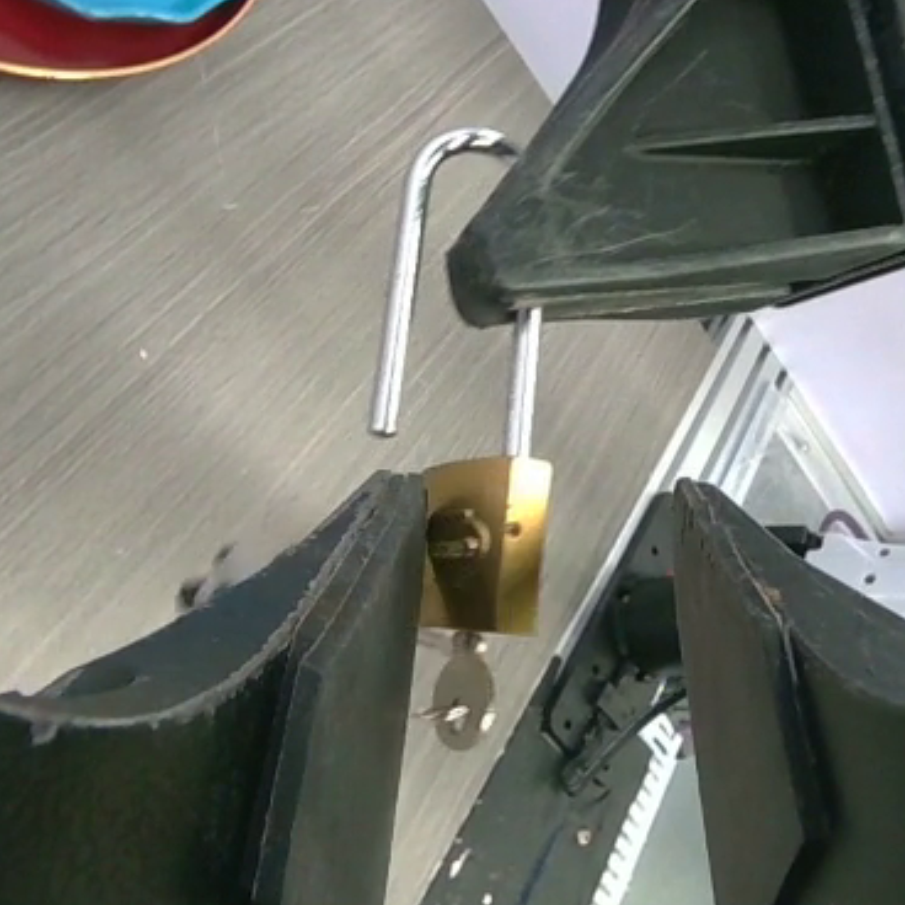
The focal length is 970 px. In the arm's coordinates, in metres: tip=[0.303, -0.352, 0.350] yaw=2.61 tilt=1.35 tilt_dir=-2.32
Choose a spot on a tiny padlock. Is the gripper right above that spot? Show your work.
Tiny padlock: pixel (483, 544)
Spot straight below the gripper: (548, 494)
Error right in the image ≈ -0.010 m
Error up in the image ≈ -0.008 m
Image right, in the arm's axes = (cos(yaw), sin(yaw)) = (cos(2.61), sin(2.61)) = (-0.862, 0.507)
Image up, in the arm's axes = (-sin(yaw), cos(yaw)) = (-0.507, -0.862)
Move = error right × image right + error up × image up = -0.010 × (-0.862, 0.507) + (-0.008) × (-0.507, -0.862) = (0.013, 0.002) m
New position = tip + move = (0.303, -0.352) + (0.013, 0.002) = (0.316, -0.350) m
Length of the move = √(0.013² + 0.002²) = 0.013 m
Lined up (within 0.02 m)? 0.013 < 0.02, so yes
